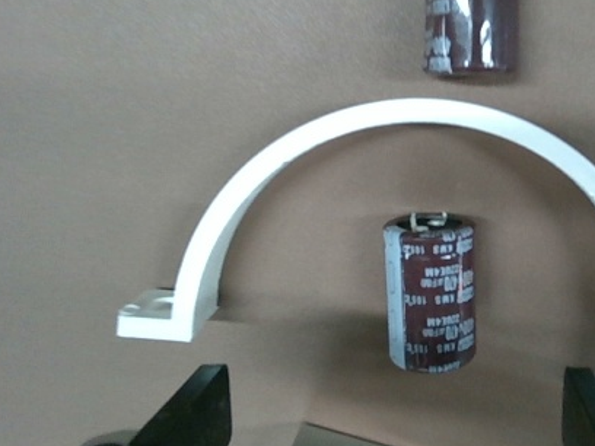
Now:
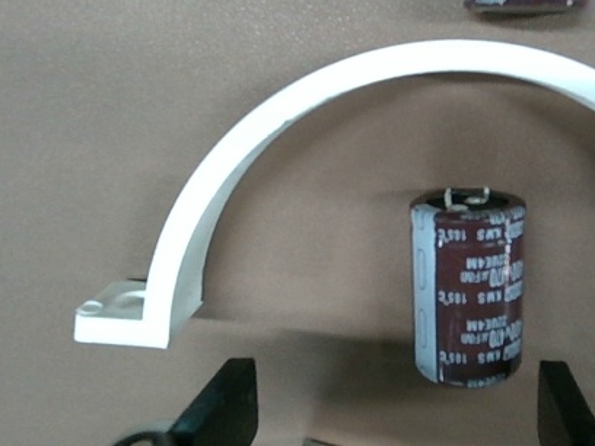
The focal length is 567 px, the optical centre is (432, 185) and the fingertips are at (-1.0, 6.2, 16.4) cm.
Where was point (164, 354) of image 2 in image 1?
[188, 347]
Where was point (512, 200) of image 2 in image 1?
[464, 221]
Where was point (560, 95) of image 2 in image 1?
[503, 140]
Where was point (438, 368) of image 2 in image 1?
[405, 356]
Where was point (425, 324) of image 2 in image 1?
[395, 321]
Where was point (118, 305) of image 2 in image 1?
[152, 308]
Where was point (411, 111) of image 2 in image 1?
[386, 150]
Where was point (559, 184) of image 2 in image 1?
[506, 207]
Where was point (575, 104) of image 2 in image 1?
[515, 146]
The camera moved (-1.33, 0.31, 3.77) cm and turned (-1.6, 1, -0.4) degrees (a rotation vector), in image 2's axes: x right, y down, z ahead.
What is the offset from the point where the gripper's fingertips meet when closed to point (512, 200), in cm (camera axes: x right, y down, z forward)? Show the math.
Same point in image 1: (464, 221)
Lens distortion: small
Without the rotation = (464, 221) rotated by (1.6, -1, 0.4) degrees = (454, 205)
Parallax in x = 454 - 512 = -58 px
Pixels from centre = 454 - 432 = 22 px
Depth = (focal length · move right - pixels from centre · move ahead) / parallax = (567 · (-1.33) - 22 · 3.77) / (-58) = (-754.11 - 82.94) / (-58) = -837.05 / (-58) = 14.4 cm
Right of the camera = (x - centre x) · depth / focal length = (512 - 432) · 14.4 / 567 = 2.0 cm
Down from the camera = (y - centre y) · depth / focal length = (200 - 185) · 14.4 / 567 = 0.4 cm
Offset = (right, down, depth) - fingertips = (2.0, 0.4, 14.4) - (-1.0, 6.2, 16.4) = (3.0, -5.8, -2.0) cm
Is that point where the fingertips would close? no
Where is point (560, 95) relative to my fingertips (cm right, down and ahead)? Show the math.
Same point in image 1: (503, 140)
Lens distortion: small
Without the rotation = (503, 140) rotated by (1.6, -1, 0.4) degrees = (494, 125)
Parallax in x = 494 - 560 = -66 px
Pixels from centre = 494 - 432 = 62 px
Depth = (focal length · move right - pixels from centre · move ahead) / parallax = (567 · (-1.33) - 62 · 3.77) / (-66) = (-754.11 - 233.74) / (-66) = -987.85 / (-66) = 15.0 cm
Right of the camera = (x - centre x) · depth / focal length = (560 - 432) · 15.0 / 567 = 3.4 cm
Down from the camera = (y - centre y) · depth / focal length = (95 - 185) · 15.0 / 567 = -2.4 cm
Offset = (right, down, depth) - fingertips = (3.4, -2.4, 15.0) - (-1.0, 6.2, 16.4) = (4.4, -8.6, -1.4) cm
Is that point where the fingertips would close? no
